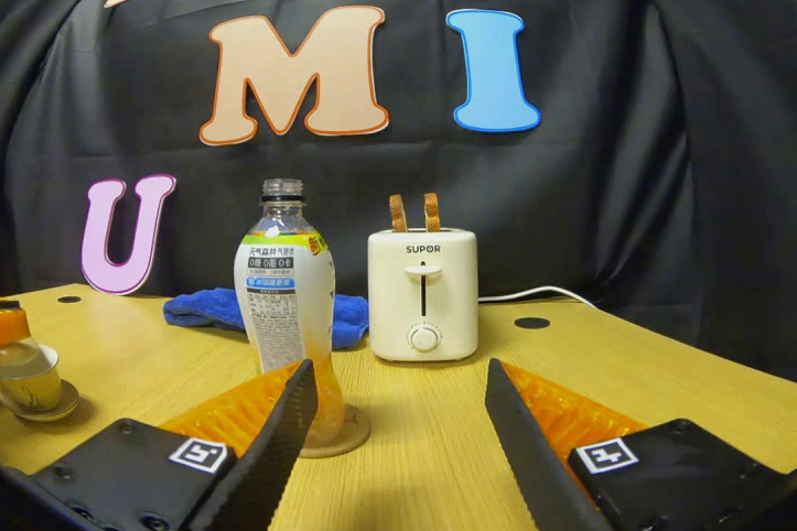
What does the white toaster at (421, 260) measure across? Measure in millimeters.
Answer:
127 mm.
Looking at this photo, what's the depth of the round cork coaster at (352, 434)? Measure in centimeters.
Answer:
23.6 cm.
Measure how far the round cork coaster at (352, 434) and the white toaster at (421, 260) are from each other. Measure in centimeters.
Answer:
22.2 cm.
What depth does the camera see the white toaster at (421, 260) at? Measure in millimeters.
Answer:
393 mm.
